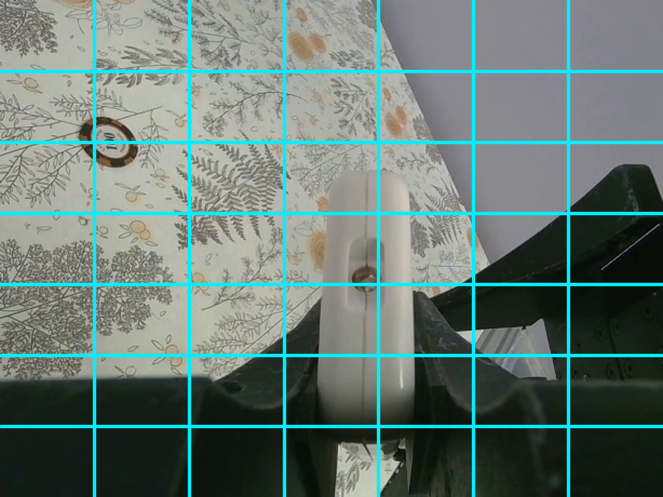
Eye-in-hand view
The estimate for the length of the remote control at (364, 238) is 0.050 m.
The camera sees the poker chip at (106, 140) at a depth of 0.342 m.
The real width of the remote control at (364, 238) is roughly 0.016 m.
